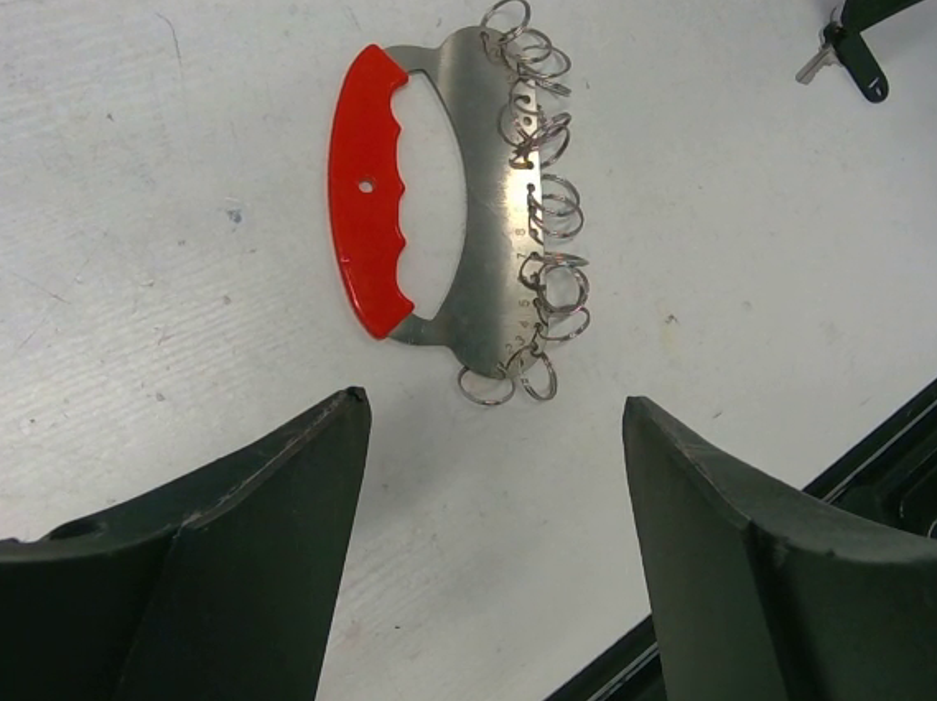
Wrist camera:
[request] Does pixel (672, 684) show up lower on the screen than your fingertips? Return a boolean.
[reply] True.
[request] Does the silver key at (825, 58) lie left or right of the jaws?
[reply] To bring the tool in line with the silver key at (825, 58), nudge it right.
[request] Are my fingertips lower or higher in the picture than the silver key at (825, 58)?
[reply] In the picture, the fingertips appear lower than the silver key at (825, 58).
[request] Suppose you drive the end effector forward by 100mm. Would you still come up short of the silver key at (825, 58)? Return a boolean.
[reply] True
